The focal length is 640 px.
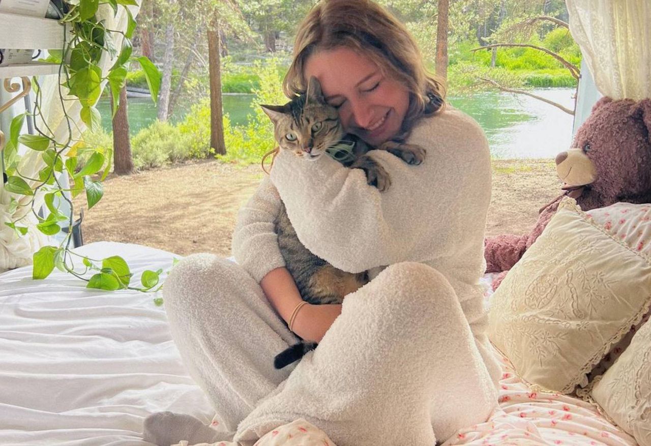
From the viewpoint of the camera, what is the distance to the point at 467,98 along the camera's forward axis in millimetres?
2668

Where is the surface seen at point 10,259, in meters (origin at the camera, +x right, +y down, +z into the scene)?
(-1.07, 0.12, 2.15)

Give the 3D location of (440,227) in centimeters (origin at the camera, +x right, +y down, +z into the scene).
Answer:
(22, 1, 125)

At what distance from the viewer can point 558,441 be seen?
1175 millimetres

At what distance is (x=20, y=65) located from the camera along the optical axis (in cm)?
152

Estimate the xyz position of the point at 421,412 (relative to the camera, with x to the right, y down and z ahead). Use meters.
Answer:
(0.17, 0.33, 1.10)

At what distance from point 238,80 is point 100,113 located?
0.64m

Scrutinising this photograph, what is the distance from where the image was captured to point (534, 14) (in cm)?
255

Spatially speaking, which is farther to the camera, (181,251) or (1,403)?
(181,251)

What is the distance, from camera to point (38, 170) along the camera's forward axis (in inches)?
84.1

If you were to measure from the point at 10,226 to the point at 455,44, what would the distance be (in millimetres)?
1792

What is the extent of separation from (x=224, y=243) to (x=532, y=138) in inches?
56.5

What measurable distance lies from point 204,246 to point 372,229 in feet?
6.11

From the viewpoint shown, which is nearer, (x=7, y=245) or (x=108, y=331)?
(x=108, y=331)

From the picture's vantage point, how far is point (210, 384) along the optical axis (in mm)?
1324

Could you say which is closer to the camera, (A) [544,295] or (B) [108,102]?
(A) [544,295]

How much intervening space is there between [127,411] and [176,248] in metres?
1.61

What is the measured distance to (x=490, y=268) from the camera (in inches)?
82.5

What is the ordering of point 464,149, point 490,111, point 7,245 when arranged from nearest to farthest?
point 464,149
point 7,245
point 490,111

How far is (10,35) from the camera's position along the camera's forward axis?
4.45ft

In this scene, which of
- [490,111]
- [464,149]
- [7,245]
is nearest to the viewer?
[464,149]

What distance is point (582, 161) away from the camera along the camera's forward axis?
1865 millimetres

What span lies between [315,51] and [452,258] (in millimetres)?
508
